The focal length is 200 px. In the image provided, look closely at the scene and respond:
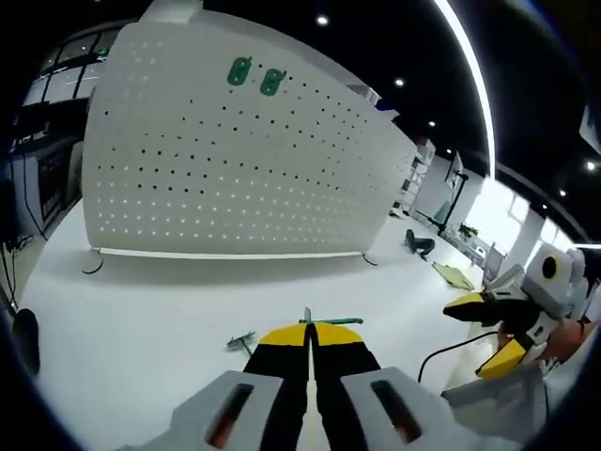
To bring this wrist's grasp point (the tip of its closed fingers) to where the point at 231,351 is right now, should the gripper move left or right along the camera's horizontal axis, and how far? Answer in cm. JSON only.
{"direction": "left", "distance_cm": 8.8}

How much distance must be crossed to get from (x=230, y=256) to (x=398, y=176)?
18.36 inches

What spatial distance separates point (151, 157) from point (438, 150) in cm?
607.8

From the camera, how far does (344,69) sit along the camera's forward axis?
2.42 m

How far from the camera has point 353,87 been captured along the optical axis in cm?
243.1

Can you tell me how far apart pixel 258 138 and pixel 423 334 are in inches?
19.56

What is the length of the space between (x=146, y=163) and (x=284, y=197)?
24.2 centimetres

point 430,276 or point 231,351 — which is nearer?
point 231,351

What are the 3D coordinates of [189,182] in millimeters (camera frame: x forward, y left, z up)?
(250, 171, 70)

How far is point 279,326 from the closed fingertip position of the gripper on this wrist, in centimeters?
17.1

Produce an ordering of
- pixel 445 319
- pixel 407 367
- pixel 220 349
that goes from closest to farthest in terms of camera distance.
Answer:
pixel 220 349, pixel 407 367, pixel 445 319

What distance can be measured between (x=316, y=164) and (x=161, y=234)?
298mm

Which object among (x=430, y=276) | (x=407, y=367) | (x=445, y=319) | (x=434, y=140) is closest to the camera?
(x=407, y=367)

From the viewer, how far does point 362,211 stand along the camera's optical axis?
19.27 inches

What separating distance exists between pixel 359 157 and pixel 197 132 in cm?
31.4

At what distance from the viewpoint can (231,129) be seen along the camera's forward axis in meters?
0.24

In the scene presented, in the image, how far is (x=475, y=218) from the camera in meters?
3.87

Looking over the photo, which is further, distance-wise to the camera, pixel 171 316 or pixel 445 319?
pixel 445 319

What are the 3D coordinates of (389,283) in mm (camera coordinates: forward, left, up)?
(497, -230, -145)

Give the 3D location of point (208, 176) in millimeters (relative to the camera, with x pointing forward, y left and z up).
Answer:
(262, 143, 80)

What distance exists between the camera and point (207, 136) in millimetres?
230

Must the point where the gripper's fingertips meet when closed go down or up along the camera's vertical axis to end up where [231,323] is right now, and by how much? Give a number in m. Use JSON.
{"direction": "down", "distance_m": 0.077}

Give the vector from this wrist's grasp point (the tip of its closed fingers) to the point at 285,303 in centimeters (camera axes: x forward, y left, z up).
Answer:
(18.8, 3.1, -7.1)

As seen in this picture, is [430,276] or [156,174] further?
[430,276]

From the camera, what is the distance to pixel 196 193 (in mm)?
265

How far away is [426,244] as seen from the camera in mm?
848

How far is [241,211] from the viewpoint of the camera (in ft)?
1.06
